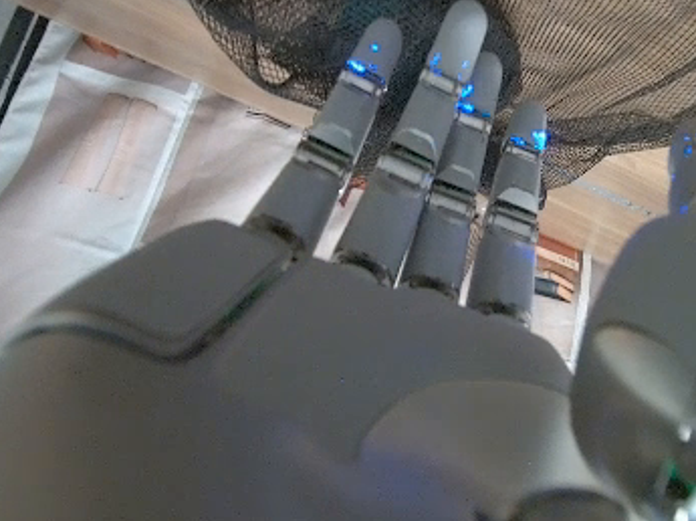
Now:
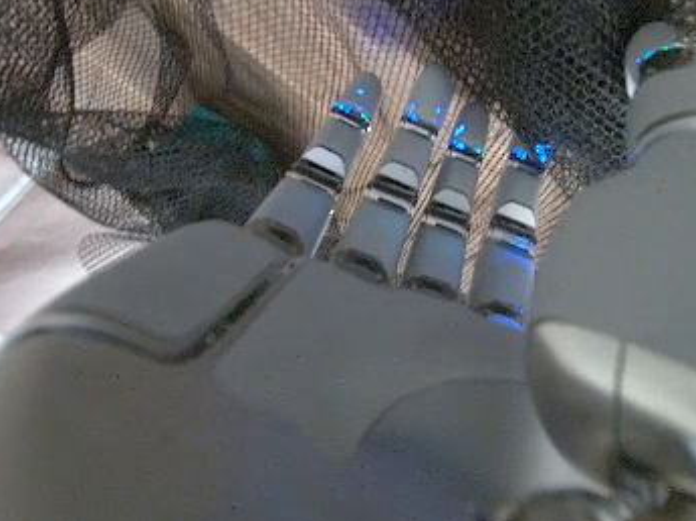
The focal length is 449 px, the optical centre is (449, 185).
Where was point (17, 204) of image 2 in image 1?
[179, 149]
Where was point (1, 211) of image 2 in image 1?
[169, 157]
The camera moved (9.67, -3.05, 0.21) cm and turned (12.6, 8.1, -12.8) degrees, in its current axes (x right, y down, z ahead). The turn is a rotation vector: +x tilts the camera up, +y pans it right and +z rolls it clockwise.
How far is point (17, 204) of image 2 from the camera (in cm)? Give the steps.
Match in image 1: (179, 149)
Lens distortion: small
With the camera's turn undone = (179, 149) rotated by (-12.6, -8.1, 12.8) degrees = (93, 177)
Shift in x = 93 - 17 = 76 px
Pixels from centre = 93 - 449 = -356 px
Depth = (focal length * move right - pixels from centre * move ahead) / shift = (449 * 9.67 - (-356) * 0.21) / 76 = (4341.83 - (-74.76)) / 76 = 4416.59 / 76 = 58.1 cm
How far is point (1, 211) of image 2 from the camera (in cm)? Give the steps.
Match in image 1: (169, 157)
Lens distortion: small
With the camera's turn undone = (169, 157) rotated by (-12.6, -8.1, 12.8) degrees = (78, 182)
Shift in x = 78 - 1 = 77 px
Pixels from centre = 78 - 449 = -371 px
Depth = (focal length * move right - pixels from centre * move ahead) / shift = (449 * 9.67 - (-371) * 0.21) / 77 = (4341.83 - (-77.91)) / 77 = 4419.74 / 77 = 57.4 cm
